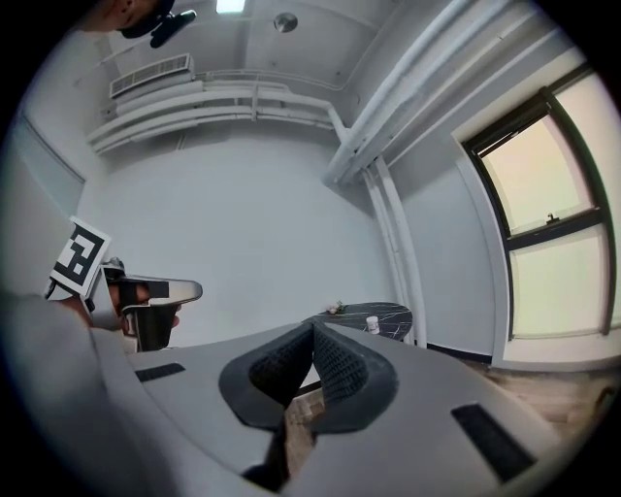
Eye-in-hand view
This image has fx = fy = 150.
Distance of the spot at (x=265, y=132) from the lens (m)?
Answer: Looks like 1.532 metres.
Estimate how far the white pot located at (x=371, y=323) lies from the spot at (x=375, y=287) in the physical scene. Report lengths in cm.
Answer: roughly 99.1 centimetres
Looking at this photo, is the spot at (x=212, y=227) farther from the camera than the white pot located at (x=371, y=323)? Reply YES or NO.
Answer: YES.
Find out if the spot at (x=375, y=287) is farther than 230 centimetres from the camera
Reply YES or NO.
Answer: NO.
